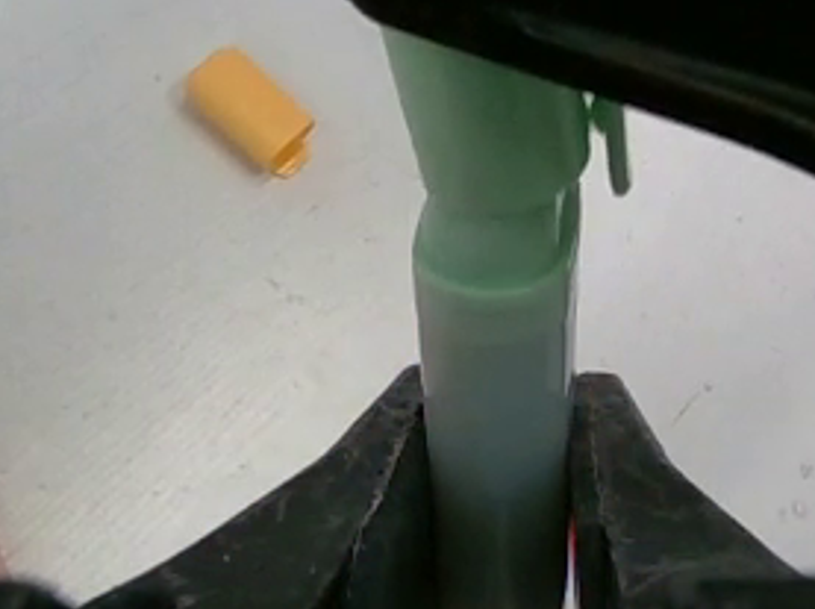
Input: What's the distance from my viewpoint to the yellow cap seen at 239,101?
Output: Somewhere near 37.9 centimeters.
Input: Quick check: width of the yellow cap seen at 239,101?
Output: 2.4 centimeters wide.
